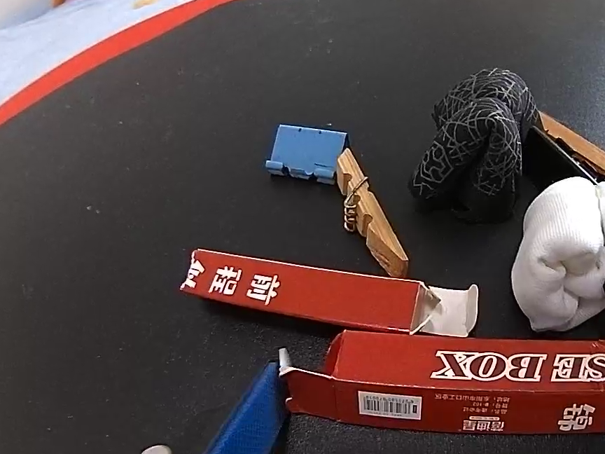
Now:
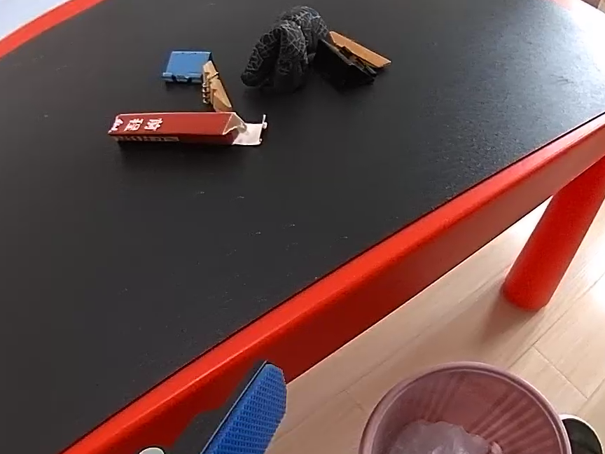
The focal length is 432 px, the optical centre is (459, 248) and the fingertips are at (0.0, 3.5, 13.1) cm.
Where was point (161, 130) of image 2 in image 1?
[278, 306]
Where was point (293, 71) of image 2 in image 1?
[506, 190]
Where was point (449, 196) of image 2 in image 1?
out of view
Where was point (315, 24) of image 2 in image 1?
[525, 102]
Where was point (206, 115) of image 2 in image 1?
[368, 283]
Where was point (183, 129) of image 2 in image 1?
[323, 313]
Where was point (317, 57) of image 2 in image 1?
[526, 157]
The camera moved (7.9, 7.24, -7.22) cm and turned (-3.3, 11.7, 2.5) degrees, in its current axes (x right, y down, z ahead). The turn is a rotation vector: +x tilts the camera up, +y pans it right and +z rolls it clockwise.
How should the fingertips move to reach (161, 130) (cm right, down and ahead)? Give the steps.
Same point in image 1: (278, 306)
Lens distortion: too large to triangulate
Depth ≈ 17.5 cm
Right of the camera ≈ -15.1 cm
Down from the camera ≈ -6.0 cm
Offset = (right, down, depth) − fingertips = (-15.1, -6.0, 17.5) − (0.0, 3.5, 13.1) = (-15.1, -9.5, 4.4) cm
Between the fingers? no
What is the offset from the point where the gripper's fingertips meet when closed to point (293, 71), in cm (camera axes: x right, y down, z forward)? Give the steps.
Same point in image 1: (506, 190)
Lens distortion: too large to triangulate
Depth ≈ 21.9 cm
Right of the camera ≈ -9.5 cm
Down from the camera ≈ -10.1 cm
Offset = (right, down, depth) − fingertips = (-9.5, -10.1, 21.9) − (0.0, 3.5, 13.1) = (-9.5, -13.6, 8.8) cm
Between the fingers? no
